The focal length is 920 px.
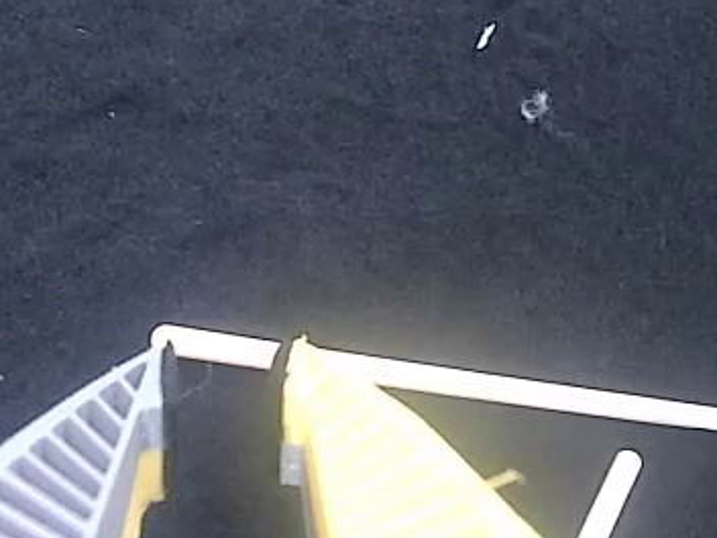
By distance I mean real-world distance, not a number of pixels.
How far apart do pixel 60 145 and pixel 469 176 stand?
0.09 m

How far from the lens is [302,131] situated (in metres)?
0.20

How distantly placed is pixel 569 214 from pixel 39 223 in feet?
0.39

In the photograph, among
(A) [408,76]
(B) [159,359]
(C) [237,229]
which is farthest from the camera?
(A) [408,76]

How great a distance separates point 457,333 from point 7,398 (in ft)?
0.31

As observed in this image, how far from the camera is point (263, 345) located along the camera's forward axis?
0.606 feet

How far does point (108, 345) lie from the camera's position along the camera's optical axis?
173 mm

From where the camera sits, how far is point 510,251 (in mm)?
213

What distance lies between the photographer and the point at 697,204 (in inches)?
9.35

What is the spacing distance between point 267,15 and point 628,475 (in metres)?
0.13

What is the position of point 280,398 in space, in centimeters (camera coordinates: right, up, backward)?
(-1.5, -2.5, -18.1)

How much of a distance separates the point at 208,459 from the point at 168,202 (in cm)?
5.1

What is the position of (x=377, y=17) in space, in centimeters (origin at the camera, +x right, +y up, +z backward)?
(0.4, 5.8, -21.2)

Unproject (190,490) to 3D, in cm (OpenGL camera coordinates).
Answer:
(-3.2, -4.2, -17.4)

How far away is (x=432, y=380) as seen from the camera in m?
0.20

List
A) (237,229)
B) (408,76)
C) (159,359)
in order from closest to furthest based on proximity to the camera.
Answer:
(159,359)
(237,229)
(408,76)

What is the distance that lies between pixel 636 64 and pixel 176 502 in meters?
0.16

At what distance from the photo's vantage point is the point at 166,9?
192 millimetres

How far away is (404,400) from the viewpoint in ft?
0.64

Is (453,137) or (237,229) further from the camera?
(453,137)

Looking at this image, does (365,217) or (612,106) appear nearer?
(365,217)

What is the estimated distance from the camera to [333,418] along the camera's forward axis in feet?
0.40
